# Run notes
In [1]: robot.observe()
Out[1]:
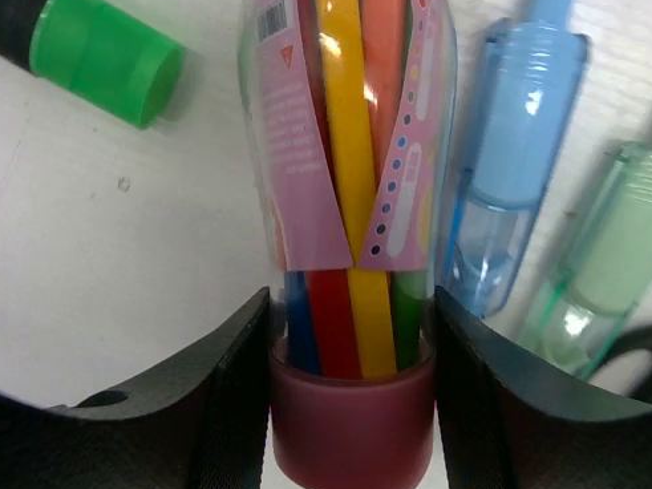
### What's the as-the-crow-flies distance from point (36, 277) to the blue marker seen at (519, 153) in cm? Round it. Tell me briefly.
About 15 cm.

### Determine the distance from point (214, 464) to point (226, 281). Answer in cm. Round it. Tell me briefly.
About 9 cm.

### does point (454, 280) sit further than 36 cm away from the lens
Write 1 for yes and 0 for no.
0

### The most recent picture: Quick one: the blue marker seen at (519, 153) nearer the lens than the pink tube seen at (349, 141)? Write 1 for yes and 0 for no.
0

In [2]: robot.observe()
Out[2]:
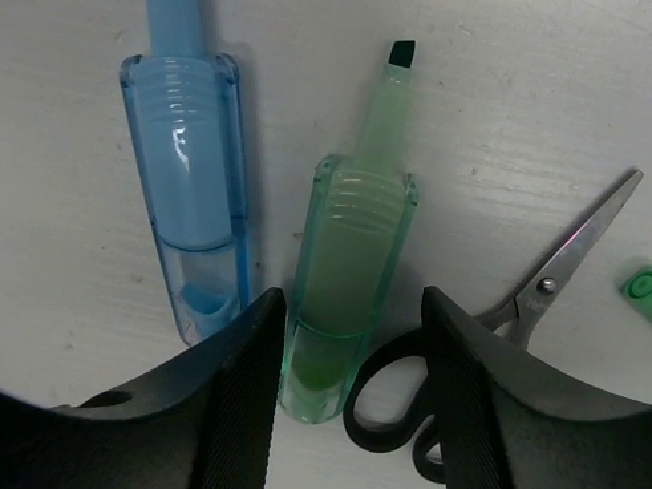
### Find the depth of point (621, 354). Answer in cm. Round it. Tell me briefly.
About 16 cm from the camera.

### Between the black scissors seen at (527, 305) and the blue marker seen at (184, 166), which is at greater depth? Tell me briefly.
That would be the black scissors.

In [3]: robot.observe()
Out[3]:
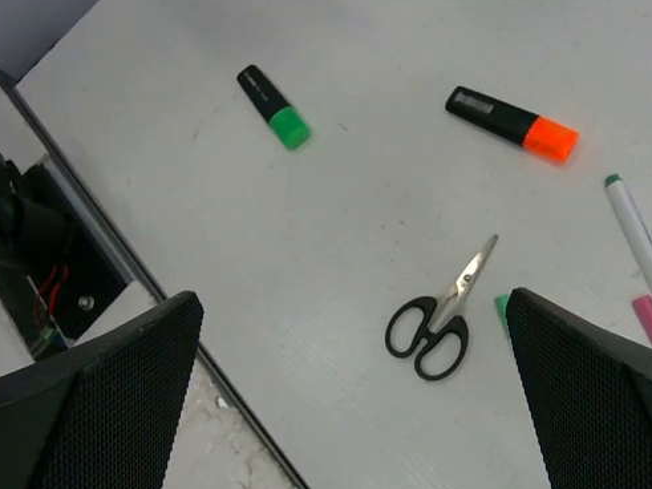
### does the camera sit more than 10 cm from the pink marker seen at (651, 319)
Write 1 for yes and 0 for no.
1

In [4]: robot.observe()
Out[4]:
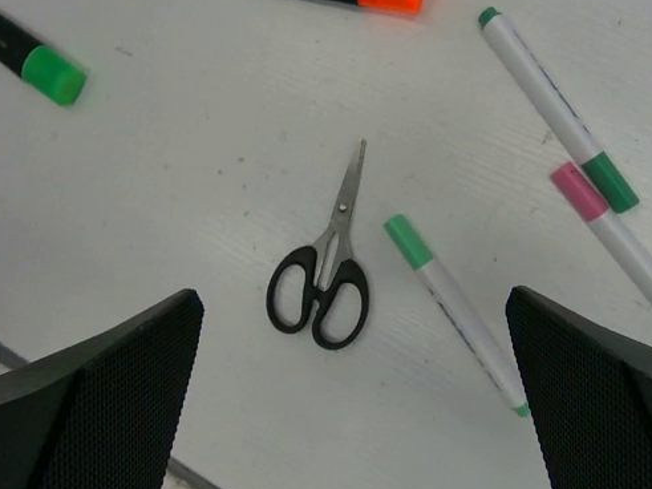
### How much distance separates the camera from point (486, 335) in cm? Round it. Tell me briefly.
About 27 cm from the camera.

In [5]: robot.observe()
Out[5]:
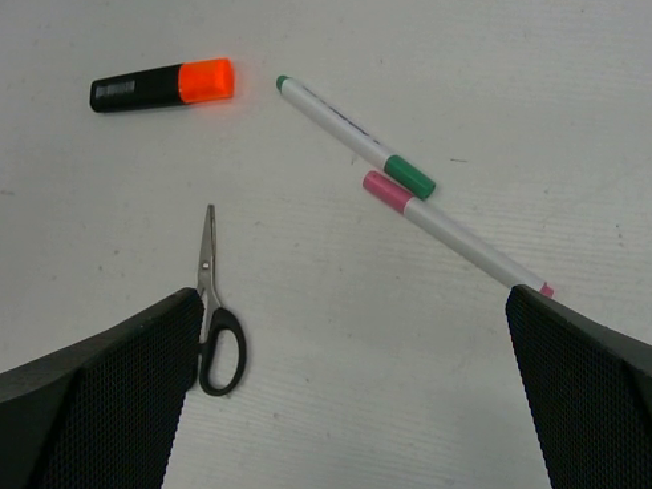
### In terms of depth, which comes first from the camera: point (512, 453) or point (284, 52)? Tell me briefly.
Point (512, 453), by the look of it.

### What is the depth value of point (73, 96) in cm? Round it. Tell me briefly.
Its depth is about 39 cm.

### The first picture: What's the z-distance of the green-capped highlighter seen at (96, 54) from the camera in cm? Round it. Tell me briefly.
The green-capped highlighter seen at (96, 54) sits about 13 cm away.

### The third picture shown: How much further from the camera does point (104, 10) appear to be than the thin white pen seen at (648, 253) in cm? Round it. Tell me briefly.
29 cm, approximately.

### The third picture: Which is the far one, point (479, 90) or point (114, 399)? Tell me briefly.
Point (479, 90) is deeper.

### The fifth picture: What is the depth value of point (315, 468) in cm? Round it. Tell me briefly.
30 cm, roughly.

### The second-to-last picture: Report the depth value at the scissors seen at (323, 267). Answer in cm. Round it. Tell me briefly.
Estimated at 30 cm.

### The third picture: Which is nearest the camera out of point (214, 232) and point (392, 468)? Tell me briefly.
Point (392, 468) is nearer the lens.

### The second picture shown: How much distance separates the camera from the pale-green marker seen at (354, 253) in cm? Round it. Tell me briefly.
Roughly 13 cm.

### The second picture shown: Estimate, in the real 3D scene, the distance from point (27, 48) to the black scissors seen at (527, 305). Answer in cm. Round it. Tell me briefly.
Around 15 cm.

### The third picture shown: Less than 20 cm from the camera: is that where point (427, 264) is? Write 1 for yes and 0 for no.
0

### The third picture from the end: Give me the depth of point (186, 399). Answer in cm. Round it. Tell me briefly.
43 cm from the camera.

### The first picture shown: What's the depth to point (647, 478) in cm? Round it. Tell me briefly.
Approximately 4 cm.

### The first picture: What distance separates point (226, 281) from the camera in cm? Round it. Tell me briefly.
Point (226, 281) sits about 17 cm away.

